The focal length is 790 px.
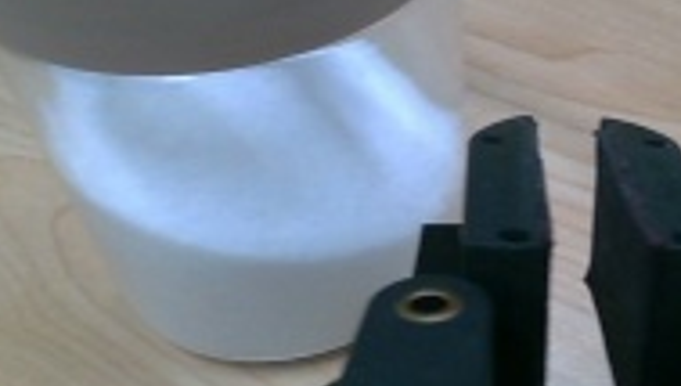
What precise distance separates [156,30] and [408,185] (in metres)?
0.06

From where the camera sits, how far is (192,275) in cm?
14.5

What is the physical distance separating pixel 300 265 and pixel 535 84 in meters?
0.10

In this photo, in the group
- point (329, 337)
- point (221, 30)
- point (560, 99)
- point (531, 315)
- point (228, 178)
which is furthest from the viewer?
point (560, 99)

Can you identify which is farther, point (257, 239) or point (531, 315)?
point (257, 239)

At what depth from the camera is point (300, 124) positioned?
11.8cm

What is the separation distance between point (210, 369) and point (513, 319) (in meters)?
0.10

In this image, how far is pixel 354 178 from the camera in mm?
131

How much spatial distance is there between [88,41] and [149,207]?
0.115 feet

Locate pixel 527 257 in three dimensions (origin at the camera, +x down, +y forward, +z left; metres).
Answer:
(0.006, 0.074, -0.018)

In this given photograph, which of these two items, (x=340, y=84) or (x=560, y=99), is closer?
(x=340, y=84)

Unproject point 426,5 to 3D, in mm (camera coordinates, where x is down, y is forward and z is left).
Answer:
(-29, 120, -13)

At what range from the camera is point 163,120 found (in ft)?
0.38

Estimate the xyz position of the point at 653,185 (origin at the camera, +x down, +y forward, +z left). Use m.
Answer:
(-0.001, 0.081, -0.034)

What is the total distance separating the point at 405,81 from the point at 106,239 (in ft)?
0.21

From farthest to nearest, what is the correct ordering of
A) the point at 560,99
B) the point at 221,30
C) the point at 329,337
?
the point at 560,99 → the point at 329,337 → the point at 221,30

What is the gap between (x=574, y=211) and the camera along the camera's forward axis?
180mm

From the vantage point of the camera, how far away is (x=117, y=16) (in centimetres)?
10.2

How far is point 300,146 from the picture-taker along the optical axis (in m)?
0.12

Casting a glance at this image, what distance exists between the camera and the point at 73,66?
0.11 meters

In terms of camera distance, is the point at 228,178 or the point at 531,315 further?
the point at 228,178

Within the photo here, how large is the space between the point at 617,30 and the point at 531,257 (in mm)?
173

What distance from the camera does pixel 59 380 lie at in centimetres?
17.0
